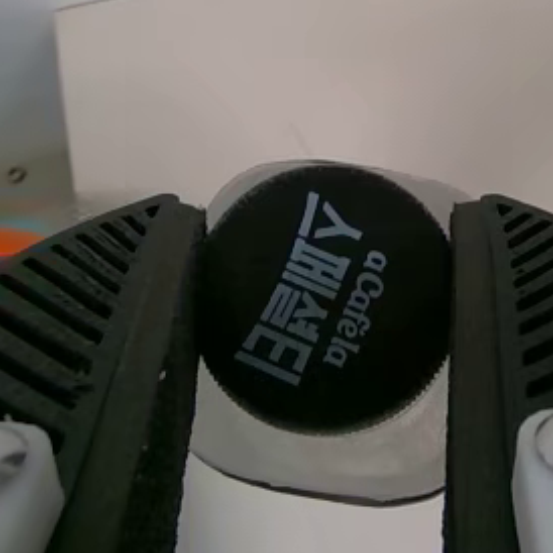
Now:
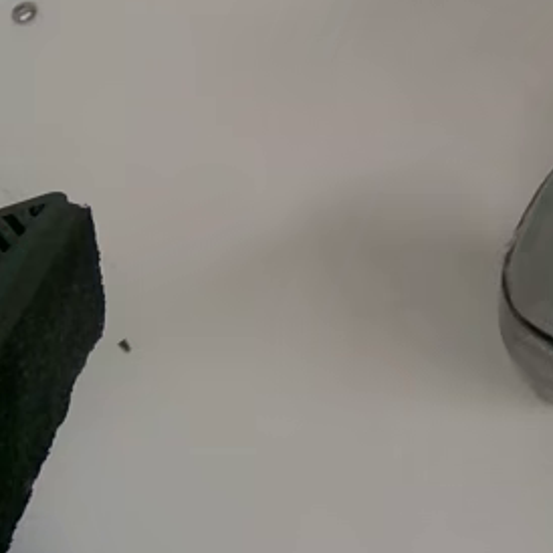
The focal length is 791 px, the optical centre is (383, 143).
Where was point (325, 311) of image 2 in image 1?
hidden
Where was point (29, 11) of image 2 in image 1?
out of view
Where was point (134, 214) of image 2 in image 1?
hidden
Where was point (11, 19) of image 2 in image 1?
out of view
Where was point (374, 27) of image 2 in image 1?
out of view
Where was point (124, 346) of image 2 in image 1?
hidden
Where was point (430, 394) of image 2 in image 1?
out of view
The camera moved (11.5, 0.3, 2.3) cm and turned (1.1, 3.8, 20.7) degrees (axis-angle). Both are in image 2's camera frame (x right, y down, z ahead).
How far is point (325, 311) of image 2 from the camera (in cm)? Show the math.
Match in image 1: hidden, so can't triangulate
Depth by eye ≈ 36.1 cm
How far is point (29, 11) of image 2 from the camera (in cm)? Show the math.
Match in image 1: out of view, so can't triangulate
Depth by eye ≈ 44.8 cm
